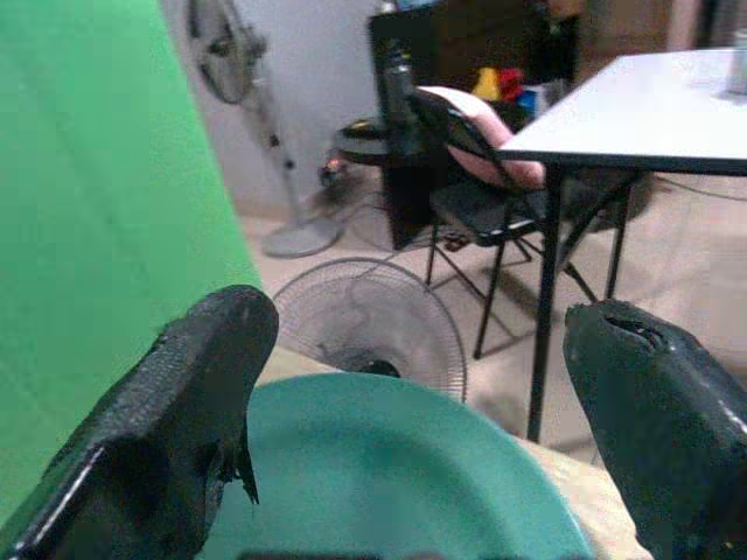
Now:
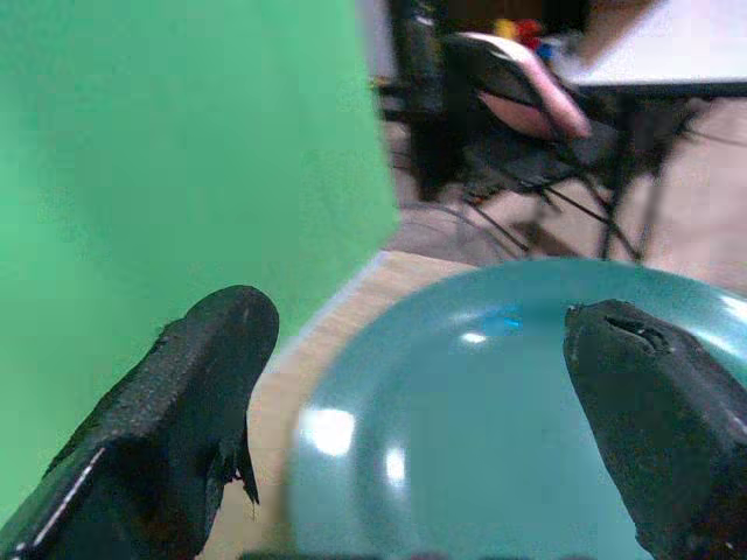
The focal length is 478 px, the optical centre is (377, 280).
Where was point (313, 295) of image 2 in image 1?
hidden
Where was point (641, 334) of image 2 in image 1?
on the gripper
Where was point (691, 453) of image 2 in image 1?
on the gripper
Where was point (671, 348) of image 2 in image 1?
on the gripper
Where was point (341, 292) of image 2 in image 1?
hidden
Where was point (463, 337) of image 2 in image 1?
hidden
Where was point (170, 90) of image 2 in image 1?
out of view
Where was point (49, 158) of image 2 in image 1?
out of view
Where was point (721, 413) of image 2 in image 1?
on the gripper
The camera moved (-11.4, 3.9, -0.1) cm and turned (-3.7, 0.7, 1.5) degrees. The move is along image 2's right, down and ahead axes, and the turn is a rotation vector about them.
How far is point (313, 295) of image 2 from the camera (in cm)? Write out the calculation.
Match in image 1: hidden, so can't triangulate
Depth by eye ≈ 31.5 cm
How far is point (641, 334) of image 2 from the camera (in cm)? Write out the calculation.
Match in image 1: it moves with the camera, so can't triangulate
Depth by eye ≈ 7.9 cm
